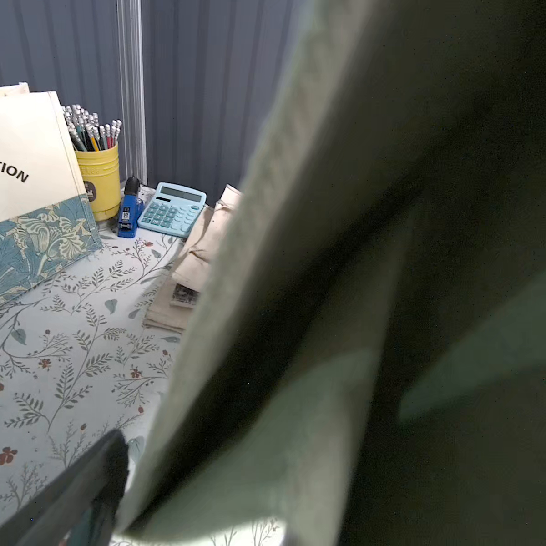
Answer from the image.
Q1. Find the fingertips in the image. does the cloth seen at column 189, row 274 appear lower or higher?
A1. Higher

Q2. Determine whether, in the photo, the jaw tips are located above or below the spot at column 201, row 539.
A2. Above

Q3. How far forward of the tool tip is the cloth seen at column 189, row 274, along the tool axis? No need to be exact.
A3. Roughly 15 in

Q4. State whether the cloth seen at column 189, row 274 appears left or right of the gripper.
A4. Left

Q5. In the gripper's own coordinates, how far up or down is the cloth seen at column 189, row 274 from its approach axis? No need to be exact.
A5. Down by 5 in

